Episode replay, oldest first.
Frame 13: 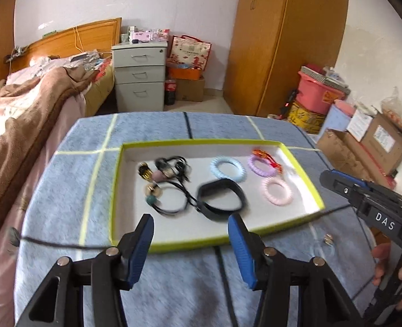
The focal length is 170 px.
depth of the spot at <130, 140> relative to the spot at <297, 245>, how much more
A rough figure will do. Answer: approx. 4 in
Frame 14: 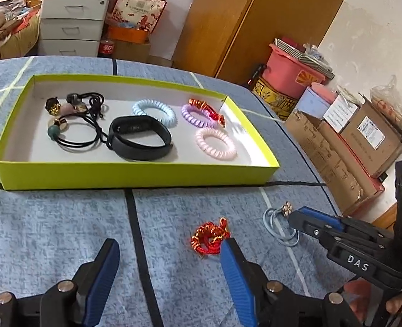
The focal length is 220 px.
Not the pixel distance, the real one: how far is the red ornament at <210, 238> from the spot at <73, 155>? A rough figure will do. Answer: approx. 6 in
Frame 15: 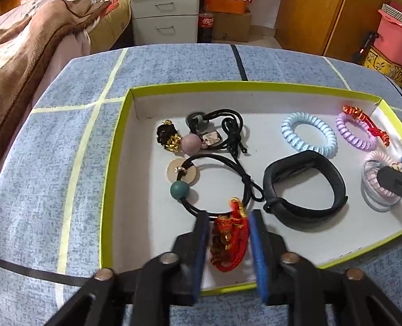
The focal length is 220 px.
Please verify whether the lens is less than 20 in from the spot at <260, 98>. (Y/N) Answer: Y
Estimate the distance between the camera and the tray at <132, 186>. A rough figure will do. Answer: approx. 6 in
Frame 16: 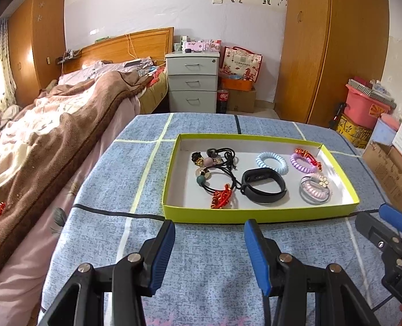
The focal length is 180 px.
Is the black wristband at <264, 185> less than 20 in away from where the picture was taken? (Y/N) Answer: Y
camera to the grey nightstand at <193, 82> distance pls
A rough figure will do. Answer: approx. 49 in
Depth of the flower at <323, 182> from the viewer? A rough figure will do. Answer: approx. 9 in
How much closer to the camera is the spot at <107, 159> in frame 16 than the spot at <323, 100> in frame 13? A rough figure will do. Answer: 21 in
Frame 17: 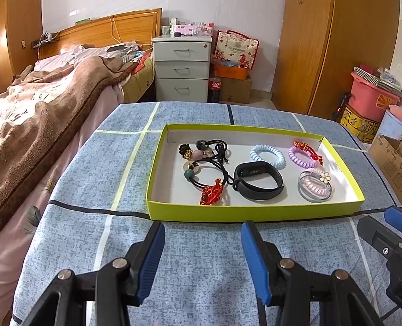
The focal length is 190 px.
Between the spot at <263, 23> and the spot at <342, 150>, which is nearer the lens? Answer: the spot at <342, 150>
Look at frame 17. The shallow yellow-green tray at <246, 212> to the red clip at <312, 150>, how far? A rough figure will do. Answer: approx. 7 in
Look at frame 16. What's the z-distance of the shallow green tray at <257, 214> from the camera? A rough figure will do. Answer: approx. 7 in
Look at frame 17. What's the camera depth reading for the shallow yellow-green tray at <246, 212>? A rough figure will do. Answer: approx. 7 in
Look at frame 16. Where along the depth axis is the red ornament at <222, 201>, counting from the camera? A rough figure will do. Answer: approx. 8 in
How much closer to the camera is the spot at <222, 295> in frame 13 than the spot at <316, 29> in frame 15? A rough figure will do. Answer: 27 in
